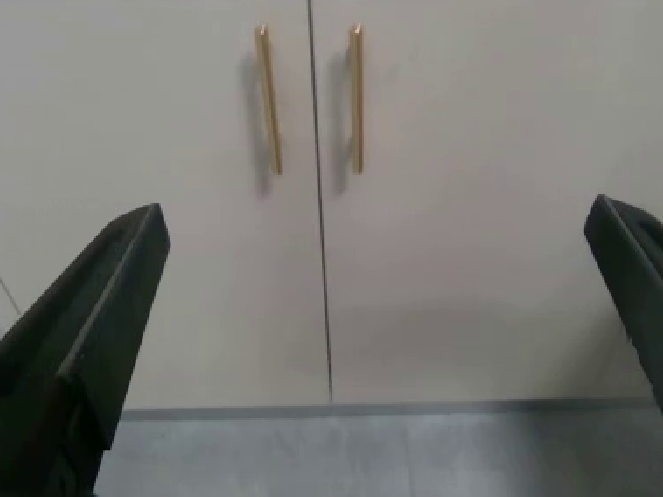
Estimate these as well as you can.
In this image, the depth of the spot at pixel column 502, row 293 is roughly 71.5 centimeters.
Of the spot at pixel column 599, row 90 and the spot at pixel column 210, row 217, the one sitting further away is the spot at pixel column 210, row 217.
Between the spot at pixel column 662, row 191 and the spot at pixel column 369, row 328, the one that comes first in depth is the spot at pixel column 662, row 191.
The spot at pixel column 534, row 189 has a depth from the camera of 60.8 centimeters.
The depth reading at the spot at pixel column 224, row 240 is 65.1 centimeters.
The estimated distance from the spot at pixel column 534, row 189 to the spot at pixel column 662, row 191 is 14.0 centimeters.
